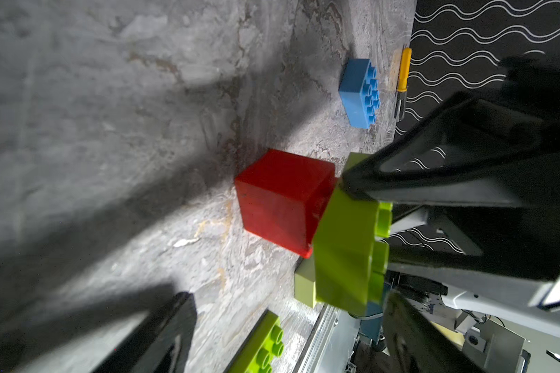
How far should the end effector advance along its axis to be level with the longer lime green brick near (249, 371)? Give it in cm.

1.6 cm more.

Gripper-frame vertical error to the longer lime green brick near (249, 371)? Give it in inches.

Shift 3.2 in down.

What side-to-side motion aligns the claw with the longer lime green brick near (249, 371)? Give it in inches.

From here, 1.0 in to the left.

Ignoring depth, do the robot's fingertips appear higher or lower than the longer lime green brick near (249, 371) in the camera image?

In the camera image, the robot's fingertips appear higher than the longer lime green brick near (249, 371).

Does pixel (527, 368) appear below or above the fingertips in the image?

In the image, pixel (527, 368) is below the fingertips.

